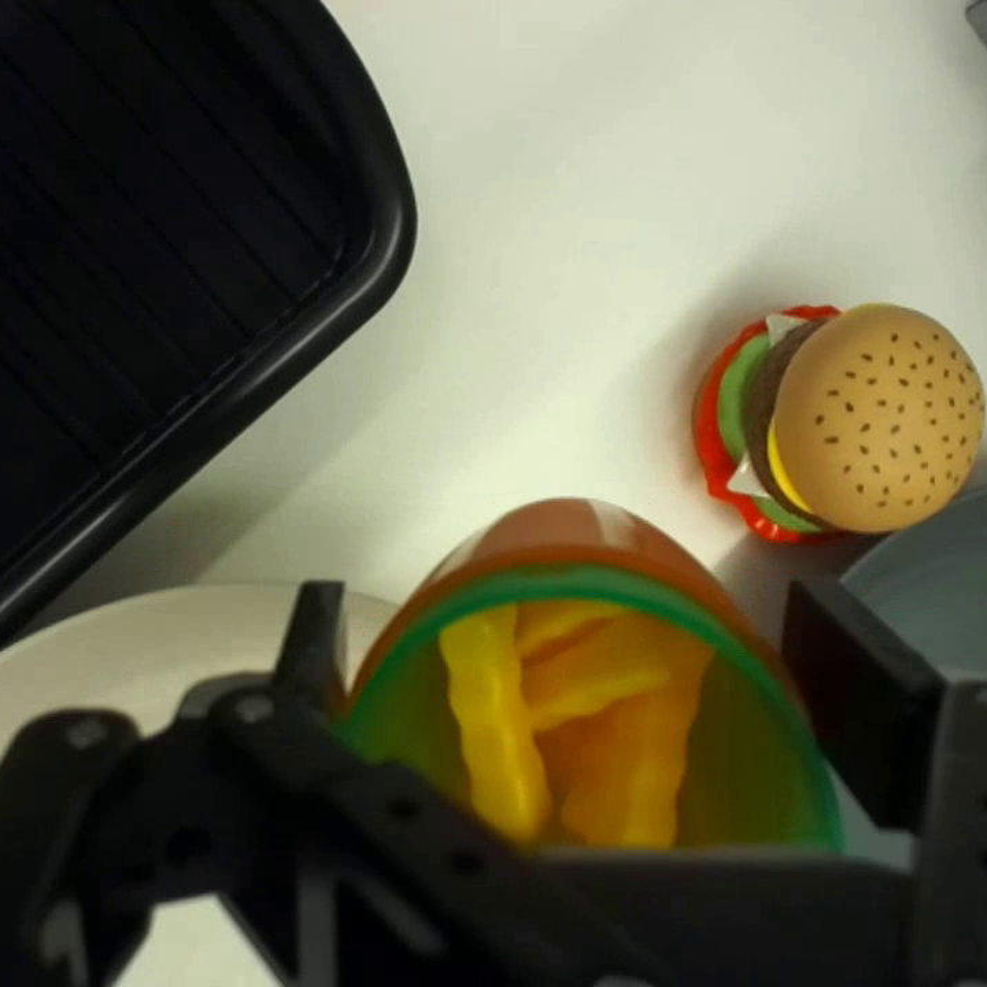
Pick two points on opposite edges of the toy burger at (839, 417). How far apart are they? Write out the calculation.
Real span ≈ 6.6 cm
Edge pixels: (827, 307), (852, 530)
Apparent span = √((852 - 827)² + (530 - 307)²) = 224 px
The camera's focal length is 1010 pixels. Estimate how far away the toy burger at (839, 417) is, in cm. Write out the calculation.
Depth = focal length × real span / apparent span = 1010 × 6.6 / 224 = 29.8 cm
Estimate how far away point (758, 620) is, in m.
0.347
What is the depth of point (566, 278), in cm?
32.3
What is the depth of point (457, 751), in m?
0.163
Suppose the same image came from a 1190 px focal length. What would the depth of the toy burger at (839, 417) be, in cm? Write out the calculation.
Depth = focal length × real span / apparent span = 1190 × 6.6 / 224 = 35.1 cm
